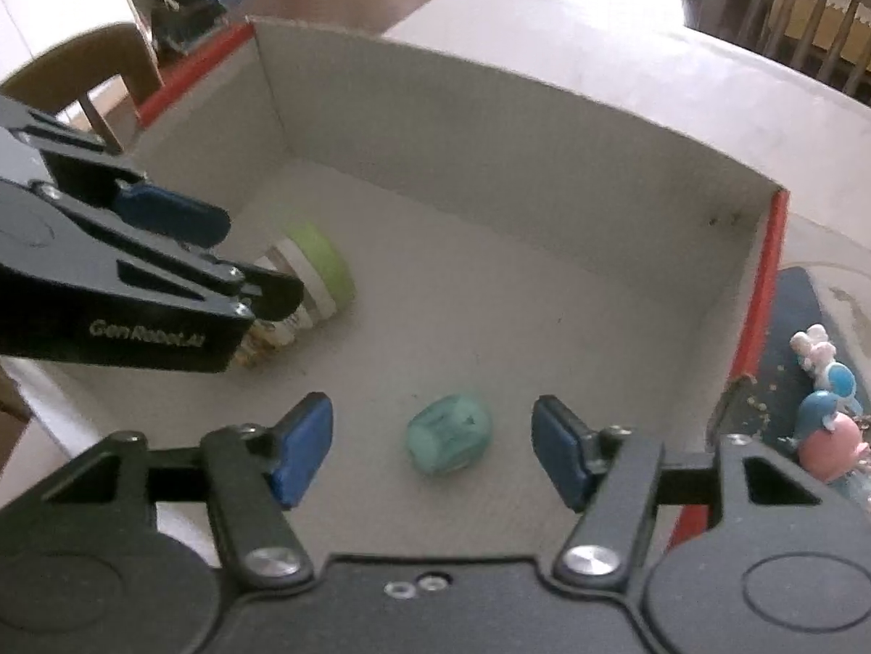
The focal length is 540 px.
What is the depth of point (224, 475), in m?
0.073
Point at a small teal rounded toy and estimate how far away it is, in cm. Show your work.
Location: (450, 435)
Edge pixels: (408, 454), (490, 415)
Span in pixels = sqrt((490 - 408)^2 + (454 - 415)^2) = 91 px
Actual span ≈ 4.0 cm
Distance = focal length * actual span / span in pixels = 540 * 4.0 / 91 = 23.7 cm
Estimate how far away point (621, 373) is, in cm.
25.8
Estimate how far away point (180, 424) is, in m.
0.254
